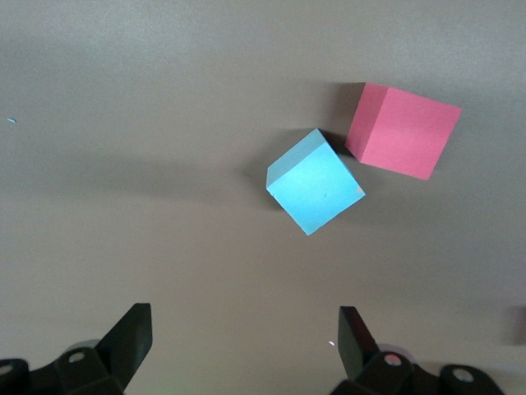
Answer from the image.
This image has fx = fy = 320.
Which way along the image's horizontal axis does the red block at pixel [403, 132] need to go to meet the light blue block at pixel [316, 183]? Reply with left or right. left
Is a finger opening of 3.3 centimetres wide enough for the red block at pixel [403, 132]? no
